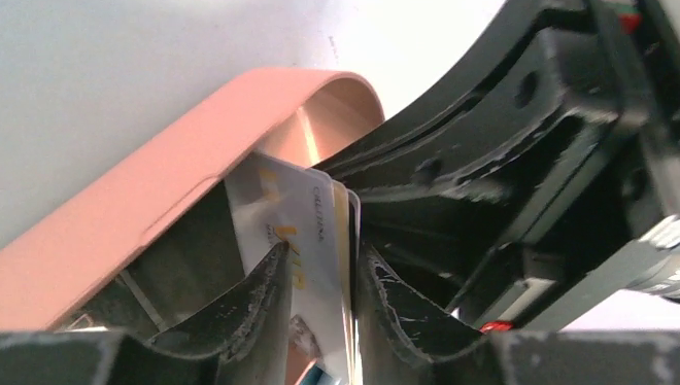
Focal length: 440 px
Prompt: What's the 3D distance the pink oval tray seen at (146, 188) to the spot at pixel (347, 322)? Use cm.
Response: Around 7.2 cm.

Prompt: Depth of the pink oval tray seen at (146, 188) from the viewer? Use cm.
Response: About 11.2 cm.

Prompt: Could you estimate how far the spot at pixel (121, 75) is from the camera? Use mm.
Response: Maybe 130 mm.

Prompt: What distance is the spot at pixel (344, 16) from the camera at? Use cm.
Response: The spot at pixel (344, 16) sits about 21.6 cm away.

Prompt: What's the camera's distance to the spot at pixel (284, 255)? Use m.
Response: Estimated at 0.130 m.

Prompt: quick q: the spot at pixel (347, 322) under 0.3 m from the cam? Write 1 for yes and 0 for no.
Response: 1

